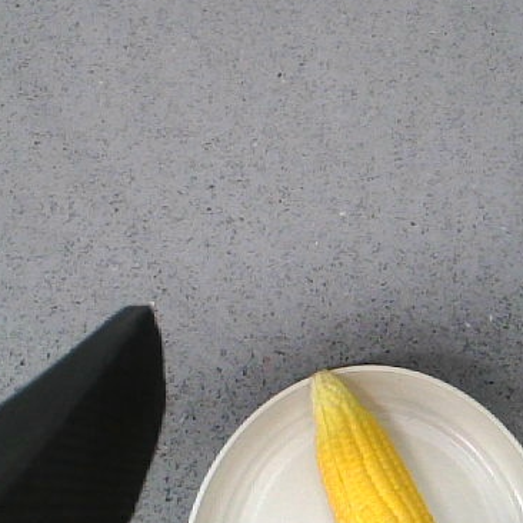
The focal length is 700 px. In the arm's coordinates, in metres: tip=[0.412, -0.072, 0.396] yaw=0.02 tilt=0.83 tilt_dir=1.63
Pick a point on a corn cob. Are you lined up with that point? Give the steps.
Corn cob: at (376, 502)
Spot straight below the gripper: (363, 449)
Gap right in the picture ≈ 0.006 m
Gap up in the picture ≈ -0.023 m
Picture right, in the arm's axes = (cos(yaw), sin(yaw)) = (cos(0.02), sin(0.02)) = (1.000, 0.020)
Picture up, in the arm's axes = (-sin(yaw), cos(yaw)) = (-0.020, 1.000)
Move = gap right × picture right + gap up × picture up = 0.006 × (1.000, 0.020) + (-0.023) × (-0.020, 1.000) = (0.006, -0.023) m
Target = tip + move = (0.412, -0.072) + (0.006, -0.023) = (0.418, -0.095) m
Length of the move = √(0.006² + (-0.023)²) = 0.024 m
Lined up (within 0.02 m)? 0.024 ≥ 0.02, so no
